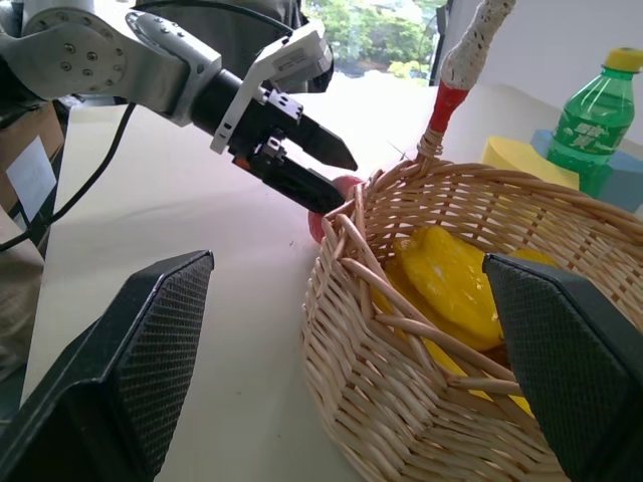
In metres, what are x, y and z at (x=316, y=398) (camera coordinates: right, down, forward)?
(0.000, 0.083, 0.208)

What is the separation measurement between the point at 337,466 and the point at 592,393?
160 millimetres

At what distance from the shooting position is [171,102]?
264mm

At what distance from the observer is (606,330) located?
6.2cm

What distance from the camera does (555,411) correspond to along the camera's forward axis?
0.238ft

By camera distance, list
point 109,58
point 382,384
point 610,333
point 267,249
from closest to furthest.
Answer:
1. point 610,333
2. point 382,384
3. point 109,58
4. point 267,249

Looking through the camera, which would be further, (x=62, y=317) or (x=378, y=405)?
(x=62, y=317)

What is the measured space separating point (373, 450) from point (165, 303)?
0.14 m

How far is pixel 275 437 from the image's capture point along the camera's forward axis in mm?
204

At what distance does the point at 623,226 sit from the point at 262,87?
24.1 cm

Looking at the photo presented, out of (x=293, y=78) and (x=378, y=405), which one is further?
(x=293, y=78)

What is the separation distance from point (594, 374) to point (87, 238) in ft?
1.14

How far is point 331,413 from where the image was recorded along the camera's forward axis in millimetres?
190

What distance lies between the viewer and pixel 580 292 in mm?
70

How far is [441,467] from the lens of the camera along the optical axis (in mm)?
154

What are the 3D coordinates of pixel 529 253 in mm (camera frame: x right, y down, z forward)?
(152, 9, 281)

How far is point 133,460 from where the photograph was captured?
63 millimetres

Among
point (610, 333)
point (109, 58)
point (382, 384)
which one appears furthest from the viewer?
point (109, 58)

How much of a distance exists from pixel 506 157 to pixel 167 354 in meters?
0.42

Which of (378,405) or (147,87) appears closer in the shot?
(378,405)

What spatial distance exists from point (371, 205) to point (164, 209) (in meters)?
0.21

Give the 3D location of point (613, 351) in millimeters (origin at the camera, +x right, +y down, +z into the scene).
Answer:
(45, 17, 59)

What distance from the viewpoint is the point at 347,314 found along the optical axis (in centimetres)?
16.7
